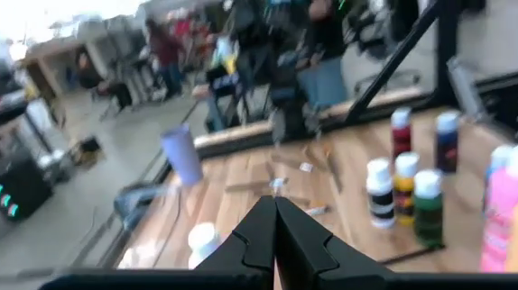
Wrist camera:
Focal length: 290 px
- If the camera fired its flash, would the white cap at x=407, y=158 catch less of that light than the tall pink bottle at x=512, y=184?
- Yes
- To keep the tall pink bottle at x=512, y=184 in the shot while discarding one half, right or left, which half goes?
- Left
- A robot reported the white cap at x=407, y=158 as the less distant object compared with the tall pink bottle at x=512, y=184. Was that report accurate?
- No
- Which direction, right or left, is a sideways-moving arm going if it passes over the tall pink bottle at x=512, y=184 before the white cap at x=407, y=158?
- Left
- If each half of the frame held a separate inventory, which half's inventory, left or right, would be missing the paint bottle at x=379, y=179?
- Left
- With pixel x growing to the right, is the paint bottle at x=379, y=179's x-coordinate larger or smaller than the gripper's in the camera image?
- Larger
